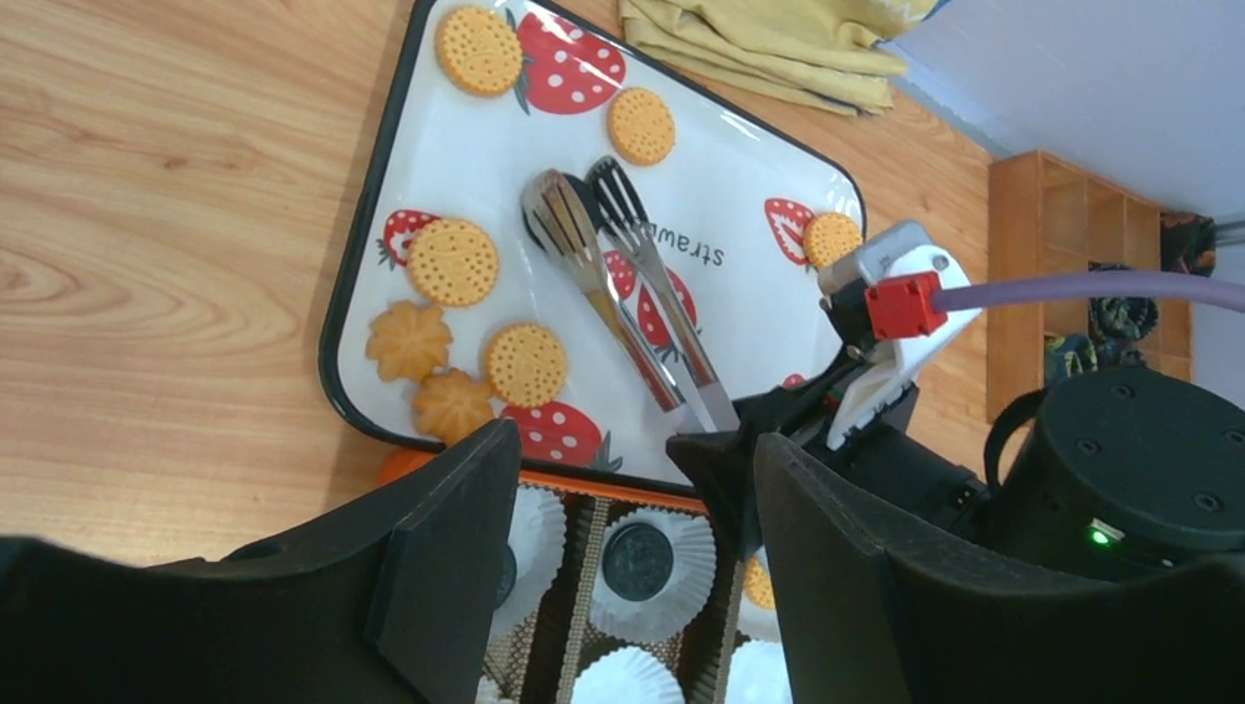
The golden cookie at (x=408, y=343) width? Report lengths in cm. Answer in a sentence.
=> The golden cookie at (x=408, y=343) measures 4.1 cm across.
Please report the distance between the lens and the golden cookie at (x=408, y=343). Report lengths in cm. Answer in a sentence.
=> In camera coordinates, the golden cookie at (x=408, y=343) has a depth of 32.7 cm.
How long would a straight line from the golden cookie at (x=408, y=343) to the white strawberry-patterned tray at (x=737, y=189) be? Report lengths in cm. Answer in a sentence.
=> The real-world distance between the golden cookie at (x=408, y=343) and the white strawberry-patterned tray at (x=737, y=189) is approximately 25.3 cm.
